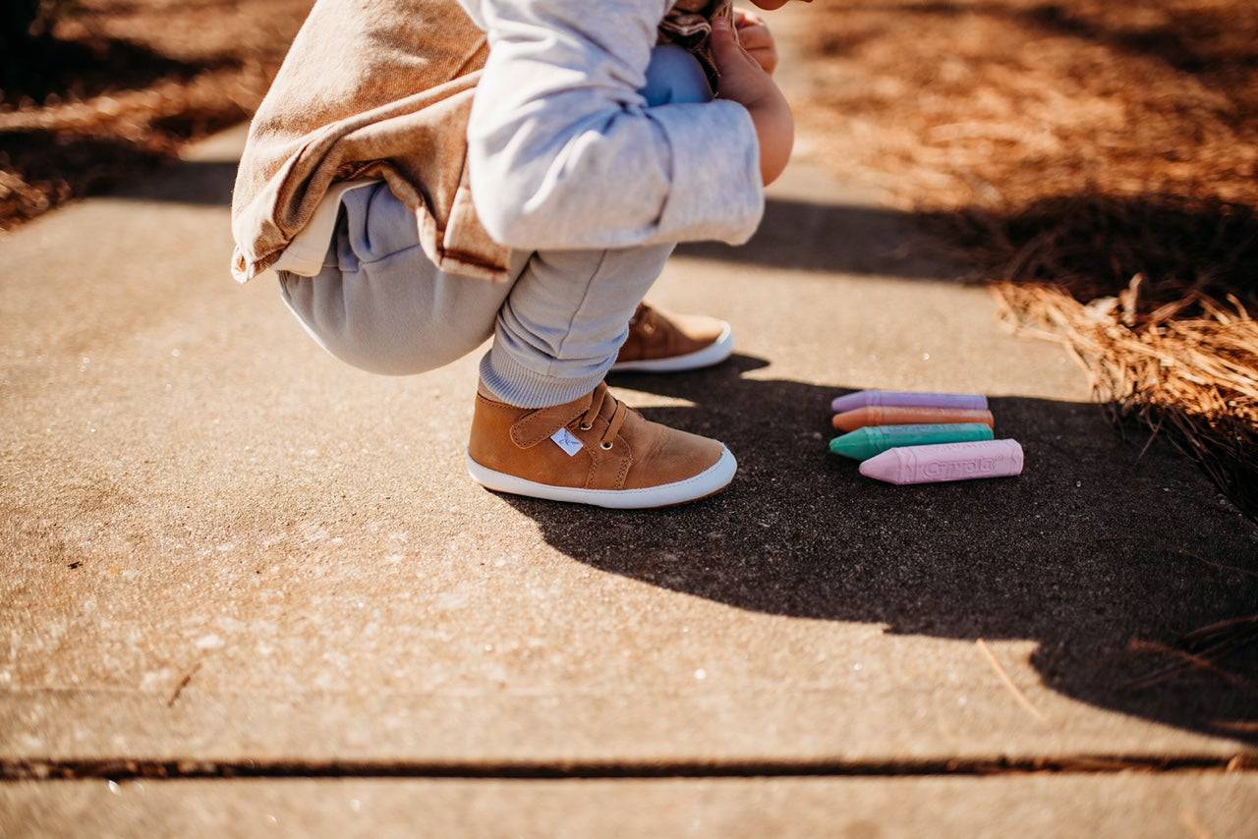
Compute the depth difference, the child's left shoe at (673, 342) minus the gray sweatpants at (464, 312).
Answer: 0.190 meters
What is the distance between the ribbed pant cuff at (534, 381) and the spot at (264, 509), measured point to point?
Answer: 0.172 meters
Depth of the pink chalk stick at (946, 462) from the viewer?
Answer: 0.699 meters
